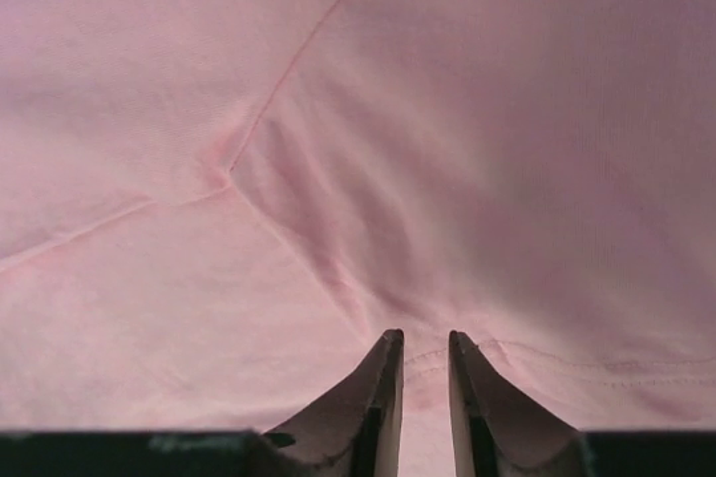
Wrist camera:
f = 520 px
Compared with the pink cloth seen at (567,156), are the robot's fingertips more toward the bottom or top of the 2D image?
Bottom.
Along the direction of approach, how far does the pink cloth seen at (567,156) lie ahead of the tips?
About 23 millimeters.
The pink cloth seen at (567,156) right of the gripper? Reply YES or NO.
YES.
